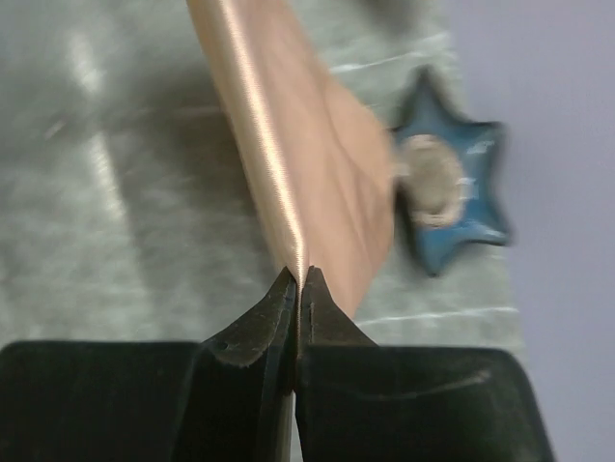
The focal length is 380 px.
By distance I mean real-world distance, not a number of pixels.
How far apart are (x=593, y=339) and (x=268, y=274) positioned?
1.236ft

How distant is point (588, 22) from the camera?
1.182 feet

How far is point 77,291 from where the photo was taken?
0.240 meters

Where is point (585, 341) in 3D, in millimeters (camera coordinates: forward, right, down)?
(422, 316, 126)

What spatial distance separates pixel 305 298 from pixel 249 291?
19.5cm

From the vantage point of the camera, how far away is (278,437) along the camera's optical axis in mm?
72

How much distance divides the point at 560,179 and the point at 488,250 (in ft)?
0.361

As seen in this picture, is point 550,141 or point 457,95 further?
point 457,95

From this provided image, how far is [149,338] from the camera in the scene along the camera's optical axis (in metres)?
0.257

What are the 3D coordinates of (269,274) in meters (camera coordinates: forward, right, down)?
(0.307, -0.030, 0.035)

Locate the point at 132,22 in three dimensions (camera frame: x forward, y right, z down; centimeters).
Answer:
(27.3, -12.6, -15.0)

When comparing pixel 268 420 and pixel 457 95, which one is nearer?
pixel 268 420

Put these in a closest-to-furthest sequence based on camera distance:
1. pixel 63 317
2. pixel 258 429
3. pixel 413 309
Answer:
1. pixel 258 429
2. pixel 63 317
3. pixel 413 309

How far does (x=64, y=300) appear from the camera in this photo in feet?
0.773

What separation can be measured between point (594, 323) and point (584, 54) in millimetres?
284

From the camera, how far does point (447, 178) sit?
0.415 metres

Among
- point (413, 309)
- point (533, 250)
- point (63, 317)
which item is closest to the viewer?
point (63, 317)

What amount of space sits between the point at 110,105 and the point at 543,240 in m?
0.459

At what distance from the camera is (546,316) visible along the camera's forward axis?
0.453m

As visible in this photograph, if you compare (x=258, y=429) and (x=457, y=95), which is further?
(x=457, y=95)

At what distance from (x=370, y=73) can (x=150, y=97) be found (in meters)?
0.220

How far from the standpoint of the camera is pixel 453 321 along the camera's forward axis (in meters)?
0.408

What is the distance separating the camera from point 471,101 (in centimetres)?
46.9
